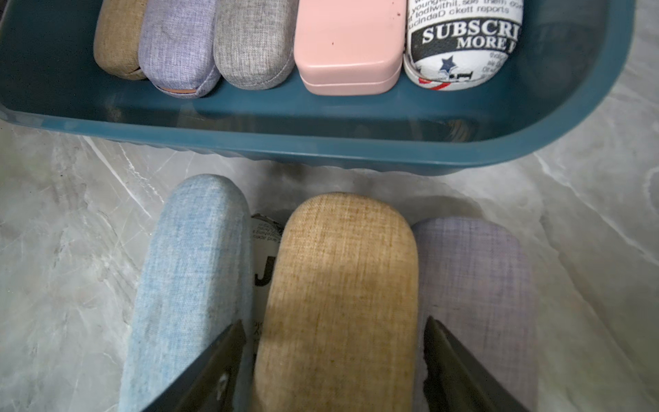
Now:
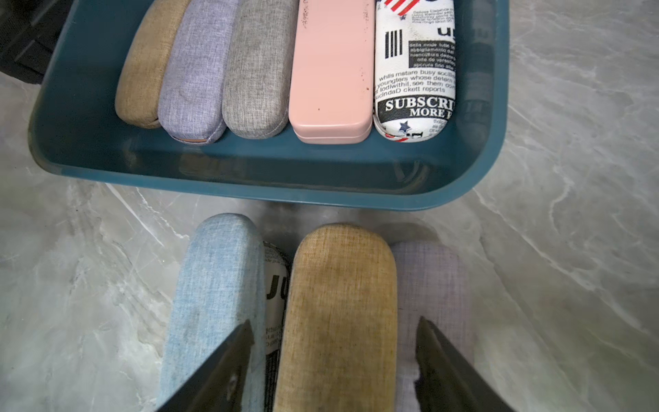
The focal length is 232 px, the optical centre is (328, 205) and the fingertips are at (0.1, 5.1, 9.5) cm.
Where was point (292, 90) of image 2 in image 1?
[299, 21]
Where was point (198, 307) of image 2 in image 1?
[162, 296]
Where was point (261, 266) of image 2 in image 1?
[246, 245]
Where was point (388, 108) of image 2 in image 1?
[425, 39]
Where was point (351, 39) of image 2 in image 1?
out of view
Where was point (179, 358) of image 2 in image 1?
[139, 360]
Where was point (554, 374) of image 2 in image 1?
[640, 400]
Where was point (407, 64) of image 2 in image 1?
out of view
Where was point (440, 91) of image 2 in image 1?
[503, 11]
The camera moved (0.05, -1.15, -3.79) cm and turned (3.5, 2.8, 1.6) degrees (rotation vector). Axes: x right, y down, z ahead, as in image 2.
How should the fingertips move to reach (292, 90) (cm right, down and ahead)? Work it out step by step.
Same point in image 1: (299, 21)
Lens distortion: small
Without the rotation = (299, 21) rotated by (-3.5, -2.8, -1.6) degrees = (284, 43)
Shift in y = 43 − 90 = -47 px
Pixels from centre = 43 − 205 = -162 px
Depth = (focal length × move down − pixels from centre × move ahead) / shift = (232 × (-1.15) − (-162) × (-3.79)) / (-47) = (-266.8 − 613.98) / (-47) = -880.78 / (-47) = 18.7 cm
Right of the camera ≈ -2.8 cm
Down from the camera ≈ -8.7 cm
From the fingertips = (right, down, depth) − fingertips = (-2.8, -8.7, 18.7) − (0.1, 5.1, 9.5) = (-2.9, -13.8, 9.2) cm
Between the fingers? no
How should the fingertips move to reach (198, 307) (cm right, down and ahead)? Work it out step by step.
Same point in image 1: (162, 296)
Lens distortion: small
Without the rotation = (162, 296) rotated by (-3.5, -2.8, -1.6) degrees = (142, 322)
Shift in x = 142 − 198 = -56 px
Pixels from centre = 142 − 328 = -186 px
Depth = (focal length × move right − pixels from centre × move ahead) / shift = (232 × 0.05 − (-186) × (-3.79)) / (-56) = (11.6 − 704.94) / (-56) = -693.34 / (-56) = 12.4 cm
Right of the camera ≈ -6.9 cm
Down from the camera ≈ 5.1 cm
From the fingertips = (right, down, depth) − fingertips = (-6.9, 5.1, 12.4) − (0.1, 5.1, 9.5) = (-7.0, 0.0, 2.9) cm
Between the fingers? no
